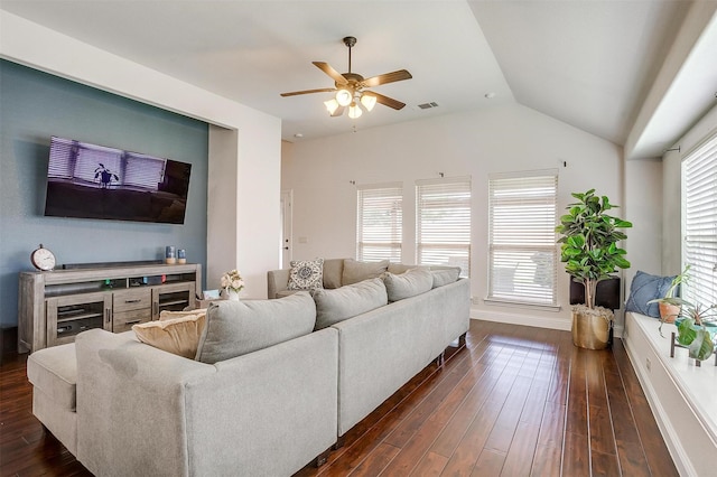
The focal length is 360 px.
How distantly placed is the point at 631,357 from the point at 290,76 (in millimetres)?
4767

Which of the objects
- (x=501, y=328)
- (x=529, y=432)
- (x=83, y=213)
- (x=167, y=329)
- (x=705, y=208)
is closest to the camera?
(x=167, y=329)

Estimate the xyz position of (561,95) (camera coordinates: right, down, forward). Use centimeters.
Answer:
(220, -154, 390)

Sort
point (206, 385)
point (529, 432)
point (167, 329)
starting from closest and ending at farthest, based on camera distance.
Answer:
1. point (206, 385)
2. point (167, 329)
3. point (529, 432)

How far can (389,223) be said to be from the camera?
20.8 ft

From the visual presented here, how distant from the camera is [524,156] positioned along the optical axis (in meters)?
5.08

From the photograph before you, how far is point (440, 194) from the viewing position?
19.0 feet

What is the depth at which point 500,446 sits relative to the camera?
6.95ft

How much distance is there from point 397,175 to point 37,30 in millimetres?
4672

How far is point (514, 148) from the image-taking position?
5148 millimetres

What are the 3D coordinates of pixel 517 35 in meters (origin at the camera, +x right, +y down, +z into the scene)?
(1.34, -1.72, 3.06)

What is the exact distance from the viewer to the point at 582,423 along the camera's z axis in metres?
2.38

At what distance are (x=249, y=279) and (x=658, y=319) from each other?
4.88 metres

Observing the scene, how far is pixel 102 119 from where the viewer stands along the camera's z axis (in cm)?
439

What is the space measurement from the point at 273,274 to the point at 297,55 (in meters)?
2.71

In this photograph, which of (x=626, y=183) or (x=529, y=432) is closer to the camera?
(x=529, y=432)

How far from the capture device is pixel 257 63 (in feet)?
13.2

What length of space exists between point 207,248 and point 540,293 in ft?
16.0

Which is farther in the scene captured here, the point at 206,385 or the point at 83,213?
the point at 83,213

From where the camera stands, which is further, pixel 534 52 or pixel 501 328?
pixel 501 328

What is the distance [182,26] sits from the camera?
3328 mm

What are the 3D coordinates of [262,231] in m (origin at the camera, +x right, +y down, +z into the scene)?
(-1.48, -0.11, 5.58)

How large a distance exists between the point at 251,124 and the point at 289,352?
4568 mm
